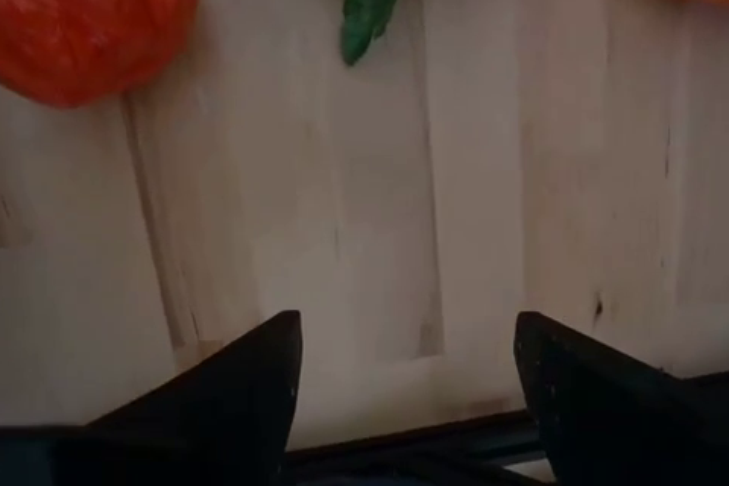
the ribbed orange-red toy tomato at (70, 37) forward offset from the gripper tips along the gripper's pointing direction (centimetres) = 6.6
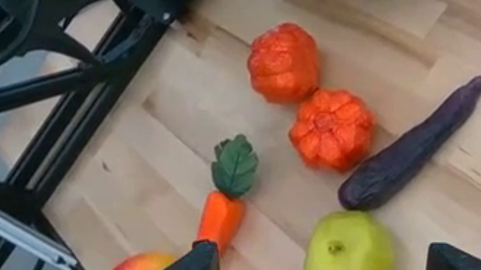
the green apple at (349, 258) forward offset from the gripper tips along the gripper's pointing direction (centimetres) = 23.5
